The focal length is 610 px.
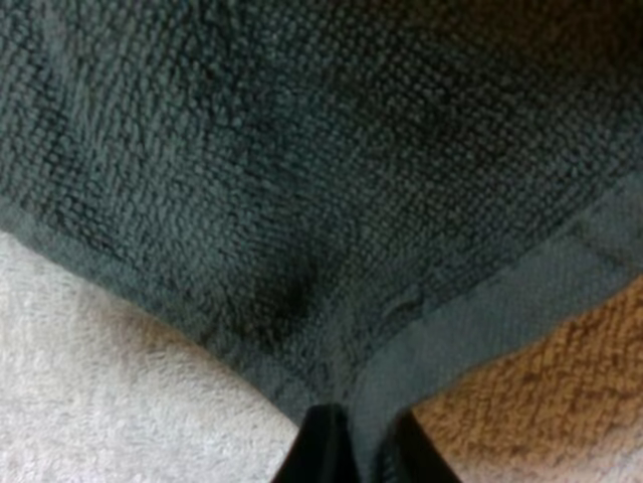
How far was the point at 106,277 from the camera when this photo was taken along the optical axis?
13.1cm

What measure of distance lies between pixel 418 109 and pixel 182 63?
4.1cm

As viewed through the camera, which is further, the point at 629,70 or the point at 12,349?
the point at 12,349

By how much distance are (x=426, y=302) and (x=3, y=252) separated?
8.7 cm

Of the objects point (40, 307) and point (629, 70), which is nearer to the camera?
point (629, 70)

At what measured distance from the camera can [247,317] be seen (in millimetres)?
131

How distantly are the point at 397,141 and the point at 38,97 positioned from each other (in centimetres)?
6.6

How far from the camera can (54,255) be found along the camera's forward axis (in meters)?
0.130

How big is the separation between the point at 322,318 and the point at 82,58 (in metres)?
0.067

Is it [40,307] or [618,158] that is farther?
[40,307]

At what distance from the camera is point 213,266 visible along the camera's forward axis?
12.5cm

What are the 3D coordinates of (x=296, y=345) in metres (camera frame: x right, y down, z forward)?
(-0.007, 0.021, 0.133)

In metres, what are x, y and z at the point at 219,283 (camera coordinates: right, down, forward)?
(-0.023, 0.007, 0.126)

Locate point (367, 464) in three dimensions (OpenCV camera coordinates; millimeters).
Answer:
(6, 34, 98)

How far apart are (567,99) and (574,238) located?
26 millimetres

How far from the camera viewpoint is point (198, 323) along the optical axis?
13.3 cm

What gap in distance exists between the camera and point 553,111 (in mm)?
104

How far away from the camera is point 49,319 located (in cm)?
13.7

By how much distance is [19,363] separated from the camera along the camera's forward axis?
143 mm

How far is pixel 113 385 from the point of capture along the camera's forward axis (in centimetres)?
14.4

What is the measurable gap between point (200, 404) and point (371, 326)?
0.165 ft
